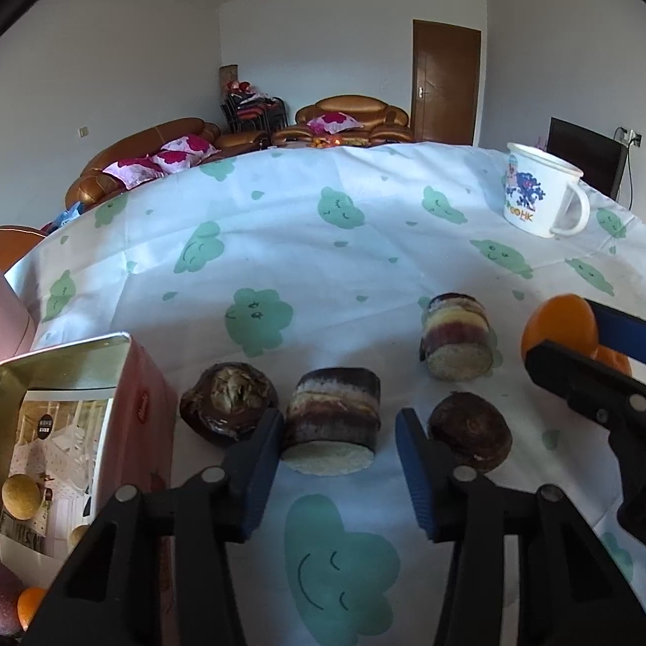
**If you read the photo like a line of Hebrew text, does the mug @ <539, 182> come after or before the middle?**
before

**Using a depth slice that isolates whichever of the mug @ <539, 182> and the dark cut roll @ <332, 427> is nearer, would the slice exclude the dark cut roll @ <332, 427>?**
no

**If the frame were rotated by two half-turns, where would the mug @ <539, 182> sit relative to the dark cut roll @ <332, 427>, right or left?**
right

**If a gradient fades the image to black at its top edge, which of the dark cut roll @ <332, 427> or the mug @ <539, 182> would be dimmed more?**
the mug

